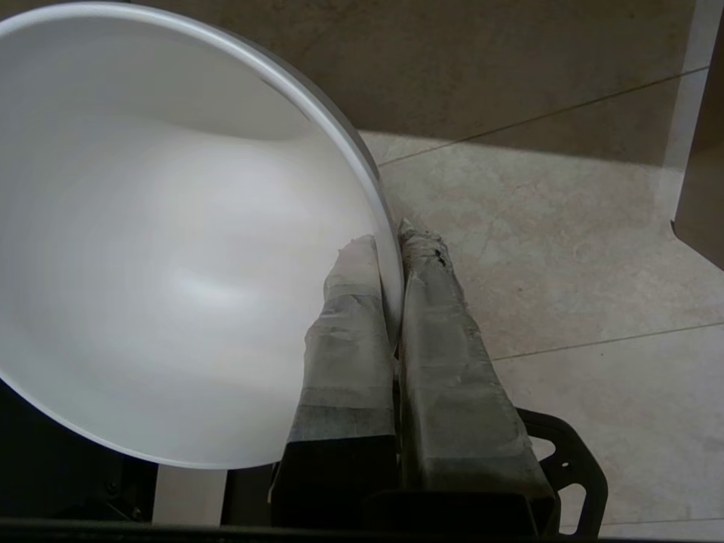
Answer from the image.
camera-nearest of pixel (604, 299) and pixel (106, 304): pixel (106, 304)
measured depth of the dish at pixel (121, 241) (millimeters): 151
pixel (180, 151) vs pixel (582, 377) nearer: pixel (180, 151)
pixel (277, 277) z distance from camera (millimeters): 159
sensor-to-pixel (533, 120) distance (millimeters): 638
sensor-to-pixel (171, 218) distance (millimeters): 154
